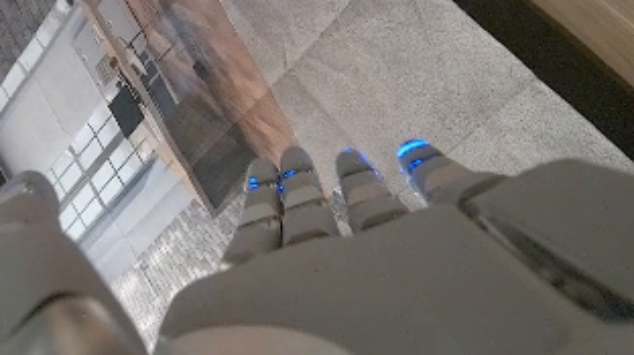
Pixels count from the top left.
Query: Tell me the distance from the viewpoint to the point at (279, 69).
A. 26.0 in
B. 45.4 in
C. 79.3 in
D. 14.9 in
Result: A. 26.0 in
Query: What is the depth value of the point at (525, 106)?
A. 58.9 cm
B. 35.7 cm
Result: A. 58.9 cm
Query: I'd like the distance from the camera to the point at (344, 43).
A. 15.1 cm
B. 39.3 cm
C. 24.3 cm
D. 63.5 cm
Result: D. 63.5 cm
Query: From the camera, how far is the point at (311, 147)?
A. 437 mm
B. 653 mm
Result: B. 653 mm
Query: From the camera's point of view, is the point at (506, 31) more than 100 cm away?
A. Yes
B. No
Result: B. No
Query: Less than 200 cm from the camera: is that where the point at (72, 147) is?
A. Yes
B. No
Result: A. Yes
